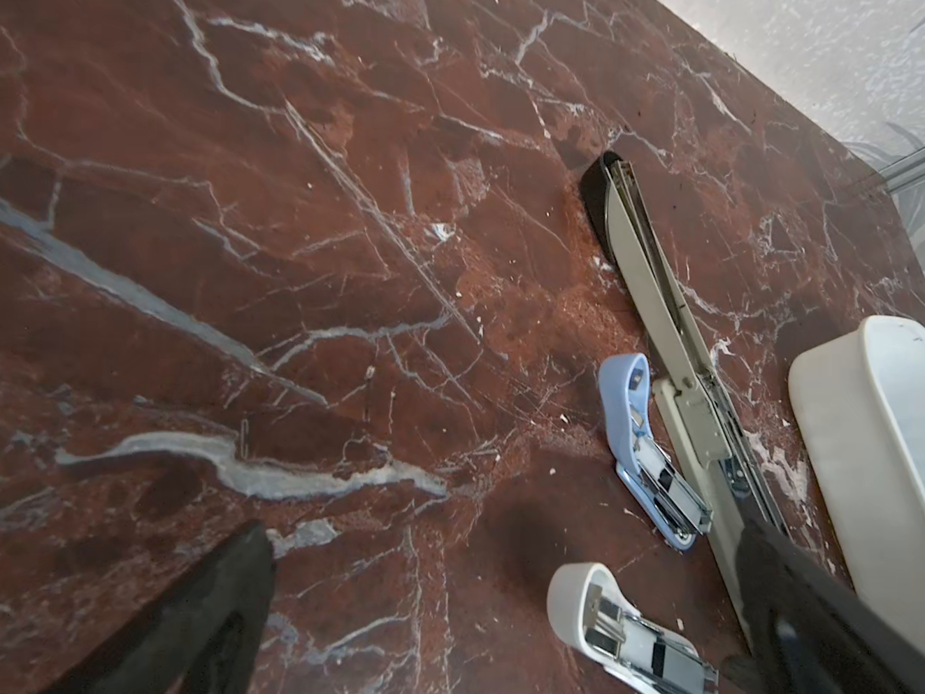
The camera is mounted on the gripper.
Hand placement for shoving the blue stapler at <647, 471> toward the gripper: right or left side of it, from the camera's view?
right
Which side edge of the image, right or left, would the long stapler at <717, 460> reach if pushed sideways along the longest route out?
left
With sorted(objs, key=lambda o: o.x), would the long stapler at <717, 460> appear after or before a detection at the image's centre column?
after
